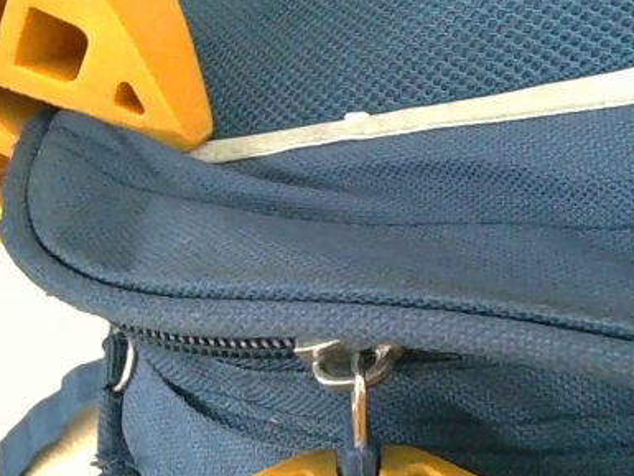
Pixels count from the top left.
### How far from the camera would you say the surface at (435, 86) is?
0.109 meters

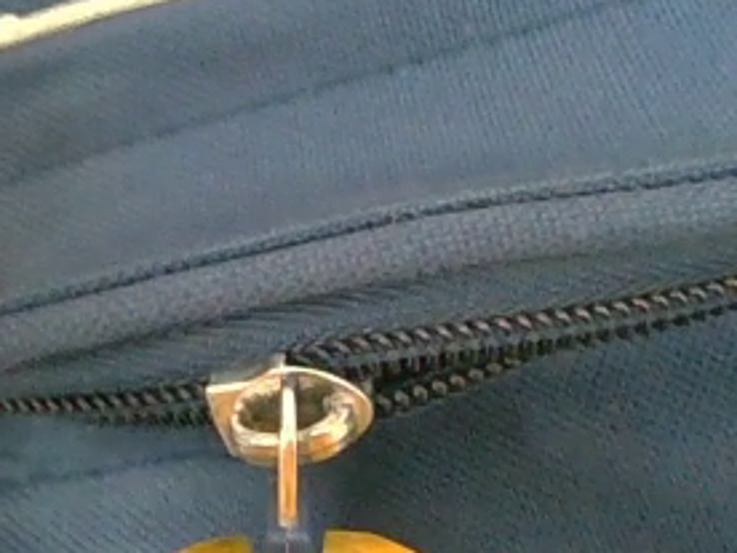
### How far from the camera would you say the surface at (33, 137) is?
0.116 meters

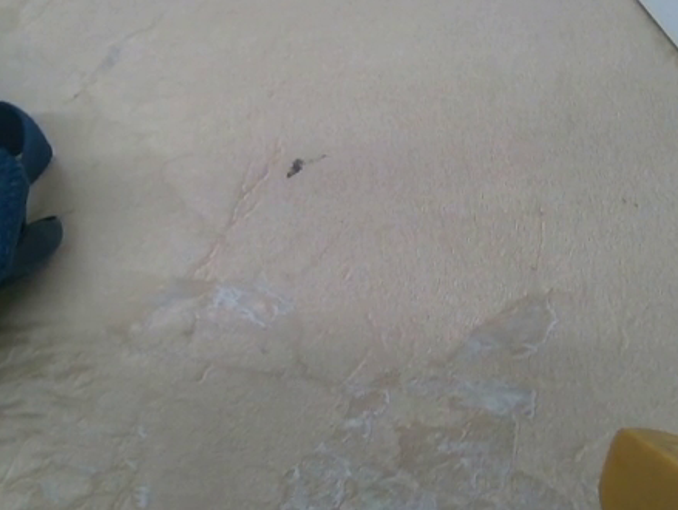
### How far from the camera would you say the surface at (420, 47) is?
0.245 meters

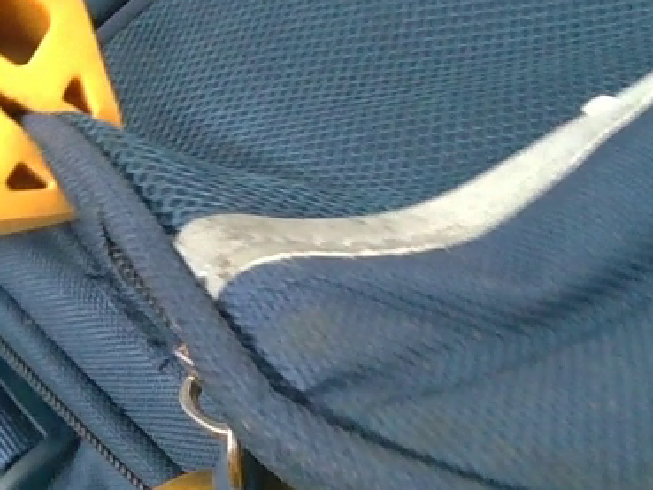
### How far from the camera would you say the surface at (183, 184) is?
0.086 meters

